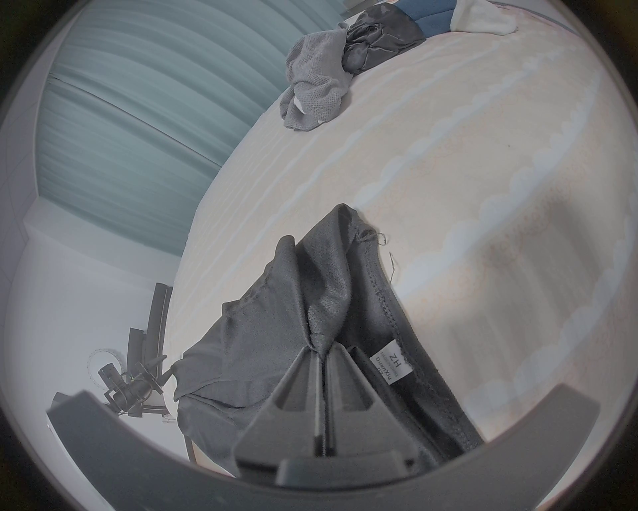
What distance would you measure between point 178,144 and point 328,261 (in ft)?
5.634

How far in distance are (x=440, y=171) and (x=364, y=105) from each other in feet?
0.526

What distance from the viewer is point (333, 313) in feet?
0.321

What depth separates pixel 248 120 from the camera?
3.434 ft

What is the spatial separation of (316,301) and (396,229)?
0.228 ft

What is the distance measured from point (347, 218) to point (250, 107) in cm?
145.7

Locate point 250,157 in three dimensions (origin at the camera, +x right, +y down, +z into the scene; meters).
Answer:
(-0.216, -0.311, 0.477)

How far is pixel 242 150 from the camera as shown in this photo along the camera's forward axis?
0.668 metres

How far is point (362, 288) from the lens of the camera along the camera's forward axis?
0.338ft

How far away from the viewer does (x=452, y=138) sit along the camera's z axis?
3.62 inches

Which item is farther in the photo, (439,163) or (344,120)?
(344,120)

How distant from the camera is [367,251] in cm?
11.1

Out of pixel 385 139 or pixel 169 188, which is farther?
pixel 169 188

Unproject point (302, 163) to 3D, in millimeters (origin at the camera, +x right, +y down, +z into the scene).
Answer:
(-21, -127, 218)

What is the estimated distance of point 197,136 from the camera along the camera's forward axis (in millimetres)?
1019

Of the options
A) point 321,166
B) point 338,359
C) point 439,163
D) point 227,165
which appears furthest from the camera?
point 227,165

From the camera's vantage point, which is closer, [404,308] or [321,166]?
[404,308]

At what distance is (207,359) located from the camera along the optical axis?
0.215m

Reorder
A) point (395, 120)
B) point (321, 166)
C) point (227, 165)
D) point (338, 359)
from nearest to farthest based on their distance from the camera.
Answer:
point (338, 359) → point (395, 120) → point (321, 166) → point (227, 165)

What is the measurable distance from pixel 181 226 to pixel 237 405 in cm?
217.7

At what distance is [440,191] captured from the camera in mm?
92

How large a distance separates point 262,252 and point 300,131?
0.236 meters

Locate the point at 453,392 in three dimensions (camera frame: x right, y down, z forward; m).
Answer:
(0.065, 0.066, 0.056)
